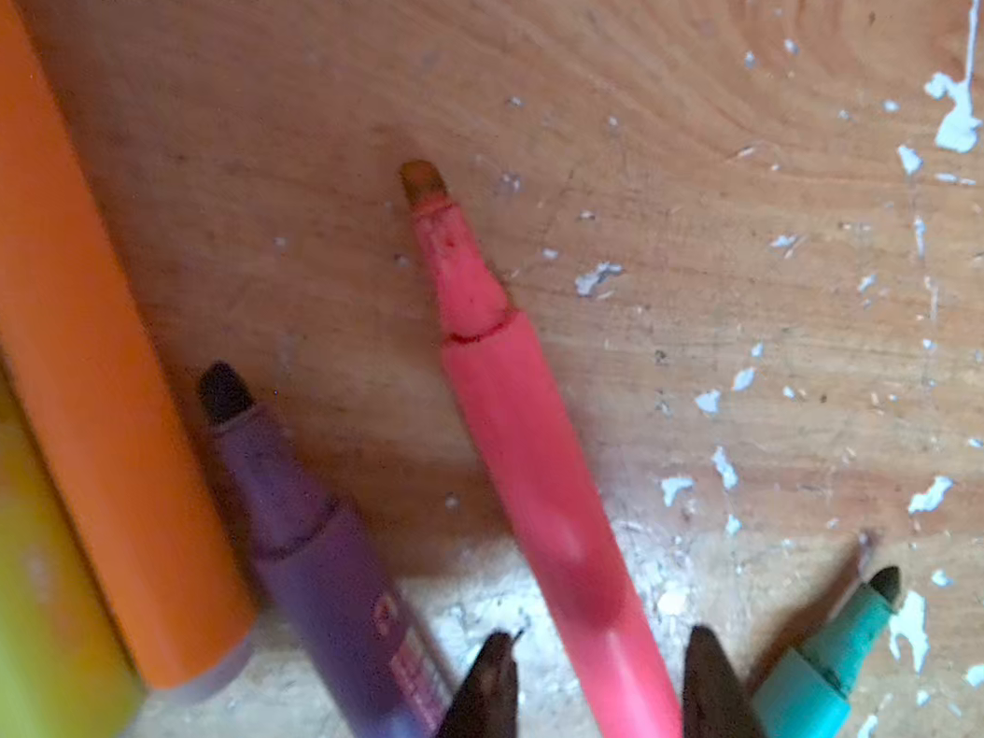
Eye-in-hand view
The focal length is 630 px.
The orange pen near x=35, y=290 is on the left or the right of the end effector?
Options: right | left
left
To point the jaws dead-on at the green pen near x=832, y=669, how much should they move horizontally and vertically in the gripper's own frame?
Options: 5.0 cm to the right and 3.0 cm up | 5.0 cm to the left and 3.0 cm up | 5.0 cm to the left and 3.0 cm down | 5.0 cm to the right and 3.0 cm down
5.0 cm to the right and 3.0 cm down
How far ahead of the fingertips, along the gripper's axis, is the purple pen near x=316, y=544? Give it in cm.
0.7 cm.
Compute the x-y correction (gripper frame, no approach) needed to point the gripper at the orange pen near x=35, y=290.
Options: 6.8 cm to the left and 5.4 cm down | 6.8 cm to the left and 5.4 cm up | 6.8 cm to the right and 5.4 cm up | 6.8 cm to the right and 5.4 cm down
6.8 cm to the left and 5.4 cm up
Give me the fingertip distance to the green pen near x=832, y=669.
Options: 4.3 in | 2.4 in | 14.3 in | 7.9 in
2.4 in
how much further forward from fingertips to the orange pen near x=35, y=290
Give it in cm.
1.0 cm.
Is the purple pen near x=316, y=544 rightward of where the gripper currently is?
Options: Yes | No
No
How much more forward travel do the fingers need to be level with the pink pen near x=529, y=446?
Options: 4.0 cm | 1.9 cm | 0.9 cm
1.9 cm
